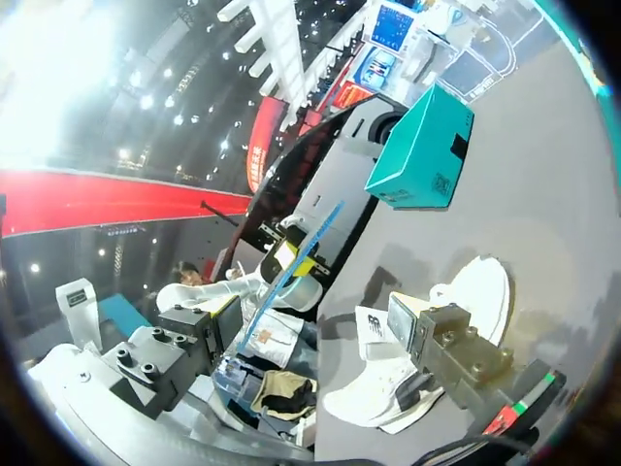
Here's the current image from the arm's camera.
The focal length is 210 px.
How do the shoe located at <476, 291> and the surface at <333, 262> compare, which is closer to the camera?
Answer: the shoe located at <476, 291>
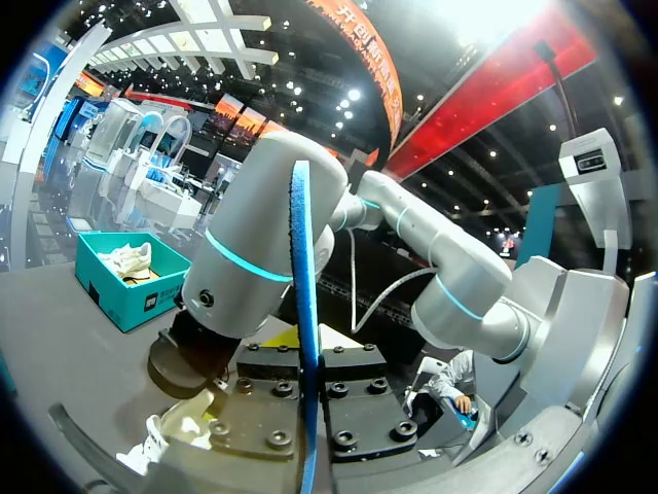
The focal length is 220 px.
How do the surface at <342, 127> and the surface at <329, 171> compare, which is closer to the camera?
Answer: the surface at <329, 171>
